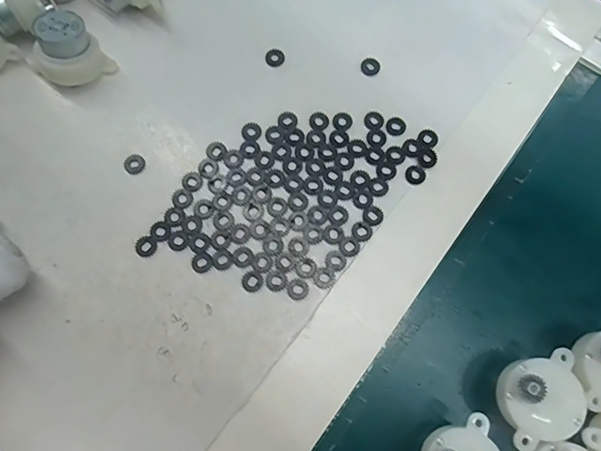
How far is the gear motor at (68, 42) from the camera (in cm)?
23.6
